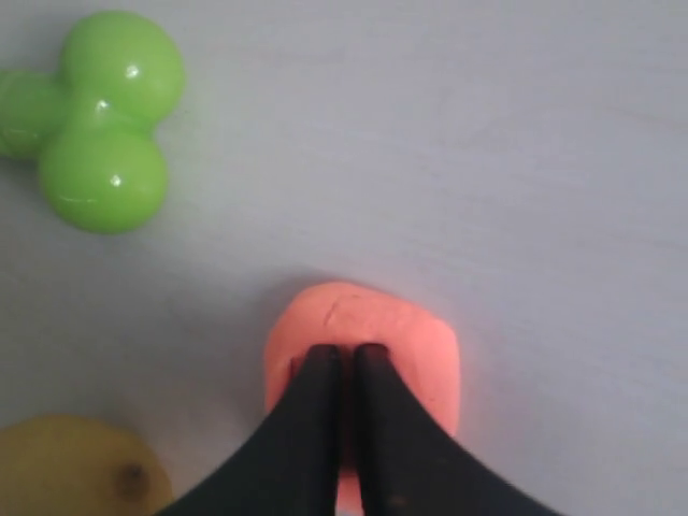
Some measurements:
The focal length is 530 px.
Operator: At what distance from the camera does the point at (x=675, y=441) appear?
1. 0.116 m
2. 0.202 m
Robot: 1
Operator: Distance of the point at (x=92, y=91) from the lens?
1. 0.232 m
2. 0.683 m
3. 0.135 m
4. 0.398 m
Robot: 3
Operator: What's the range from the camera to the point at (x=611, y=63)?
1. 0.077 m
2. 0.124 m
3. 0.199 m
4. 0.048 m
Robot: 2
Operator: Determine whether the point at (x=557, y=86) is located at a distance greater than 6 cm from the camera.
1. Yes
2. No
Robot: 1
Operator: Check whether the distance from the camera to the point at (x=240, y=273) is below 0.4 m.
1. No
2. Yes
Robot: 2
